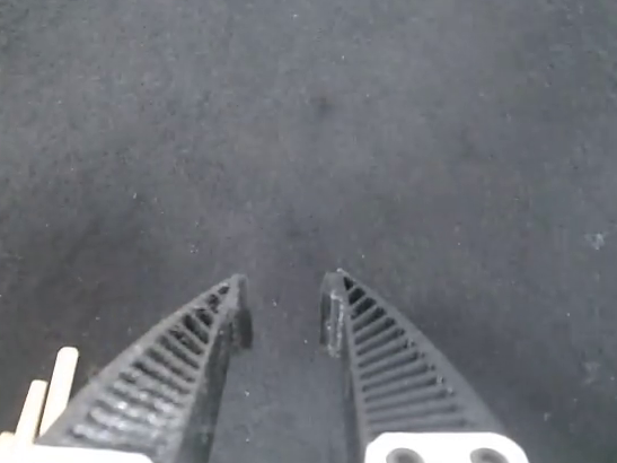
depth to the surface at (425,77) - 6.6 inches
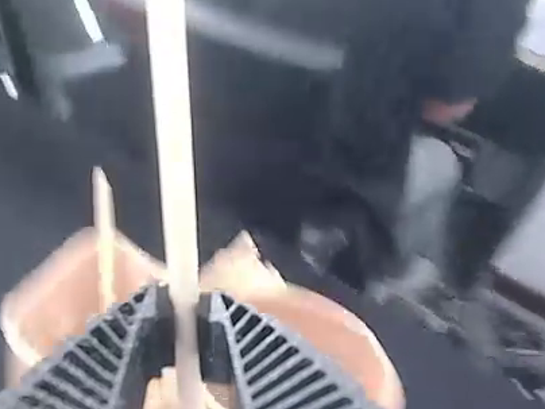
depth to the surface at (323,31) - 24.0 inches
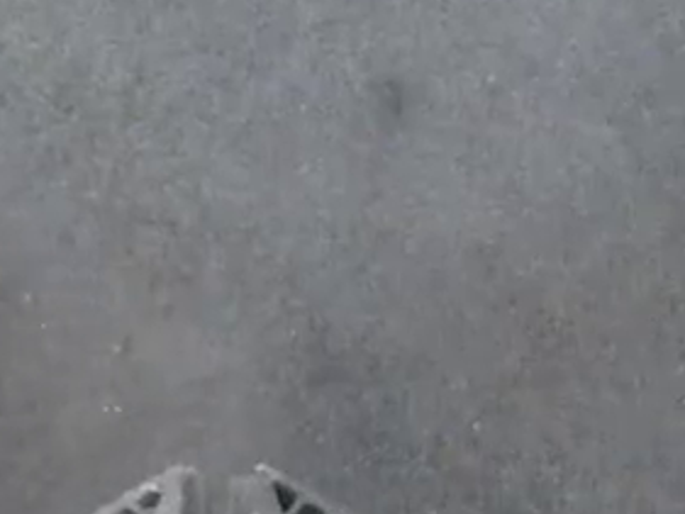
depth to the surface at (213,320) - 6.5 inches
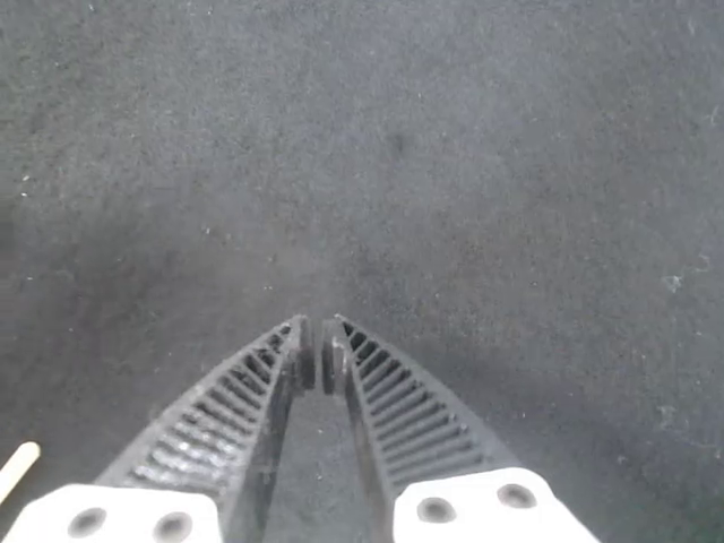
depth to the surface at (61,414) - 6.4 inches
